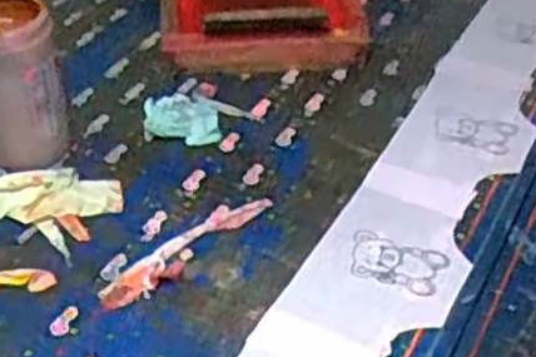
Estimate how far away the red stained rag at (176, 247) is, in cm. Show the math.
Edges: (103, 308), (266, 198)
Real span ≈ 18.9 cm
Span in the image = √((266 − 103)² + (308 − 198)²) = 197 px
Focal length ≈ 840 px
Distance from the camera = focal length × real span / span in the image = 840 × 18.9 / 197 = 80.6 cm
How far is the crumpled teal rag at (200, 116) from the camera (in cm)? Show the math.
Edges: (160, 97), (257, 120)
Real span ≈ 11.4 cm
Span in the image = √((257 − 160)² + (120 − 97)²) = 100 px
Distance from the camera = focal length × real span / span in the image = 840 × 11.4 / 100 = 95.8 cm
